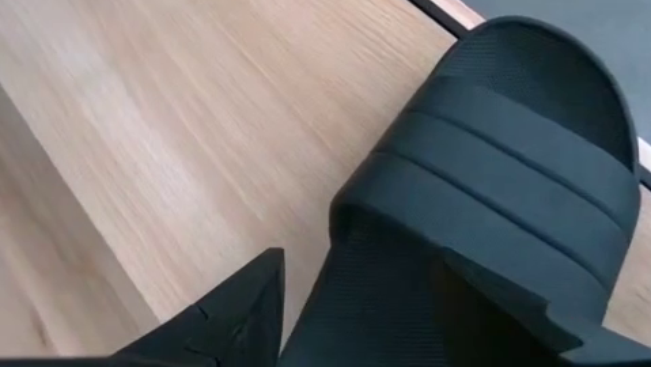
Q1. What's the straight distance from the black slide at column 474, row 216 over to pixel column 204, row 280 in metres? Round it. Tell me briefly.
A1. Just about 0.14 metres.

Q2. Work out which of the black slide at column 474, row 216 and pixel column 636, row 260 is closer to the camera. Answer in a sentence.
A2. The nearer one is the black slide at column 474, row 216.

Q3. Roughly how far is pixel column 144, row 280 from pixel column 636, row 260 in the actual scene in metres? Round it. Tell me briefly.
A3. Somewhere around 0.24 metres.

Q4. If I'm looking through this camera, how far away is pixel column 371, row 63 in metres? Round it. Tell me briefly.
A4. Close to 0.24 metres.

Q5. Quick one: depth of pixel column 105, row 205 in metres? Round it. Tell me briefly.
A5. 0.24 metres, roughly.

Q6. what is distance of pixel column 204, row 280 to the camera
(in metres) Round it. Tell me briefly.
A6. Close to 0.23 metres.

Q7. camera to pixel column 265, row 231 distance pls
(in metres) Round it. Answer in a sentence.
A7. The camera is 0.23 metres from pixel column 265, row 231.

